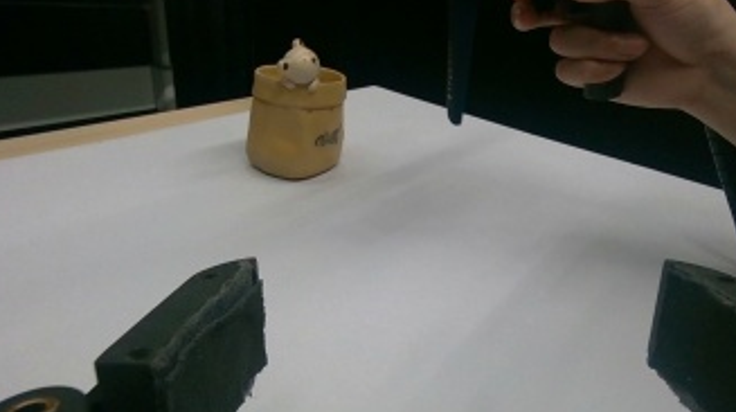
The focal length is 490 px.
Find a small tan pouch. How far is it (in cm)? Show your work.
Position in the image: (295, 115)
Edges: (251, 120), (343, 125)
Size in the image = √((343 − 251)² + (125 − 120)²) = 92 px
Actual size ≈ 7.4 cm
Depth = focal length × actual size / size in the image = 490 × 7.4 / 92 = 39.4 cm
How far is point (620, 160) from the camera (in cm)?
57.8
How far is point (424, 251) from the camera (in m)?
0.342
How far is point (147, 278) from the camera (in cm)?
27.3
